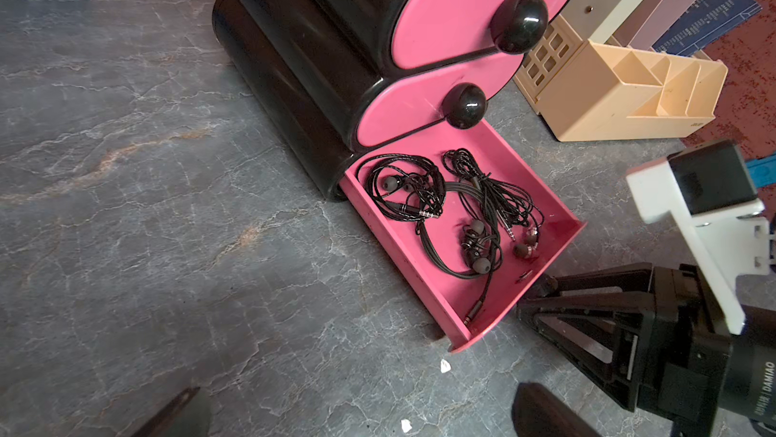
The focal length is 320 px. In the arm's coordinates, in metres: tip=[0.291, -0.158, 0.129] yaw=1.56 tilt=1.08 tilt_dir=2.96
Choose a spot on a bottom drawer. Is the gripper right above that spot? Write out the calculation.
Bottom drawer: at (428, 285)
Spot straight below the gripper: (302, 424)
Offset right in the picture ≈ 0.071 m
Offset up in the picture ≈ 0.074 m
Picture right, in the arm's axes = (cos(yaw), sin(yaw)) = (cos(1.56), sin(1.56)) = (0.011, 1.000)
Picture up, in the arm's axes = (-sin(yaw), cos(yaw)) = (-1.000, 0.011)
Move = offset right × picture right + offset up × picture up = 0.071 × (0.011, 1.000) + 0.074 × (-1.000, 0.011) = (-0.073, 0.072) m
Goal = tip + move = (0.291, -0.158) + (-0.073, 0.072) = (0.218, -0.086) m
Length of the move = √((-0.073)² + 0.072²) = 0.103 m
Lined up (within 0.02 m)? 0.103 ≥ 0.02, so no
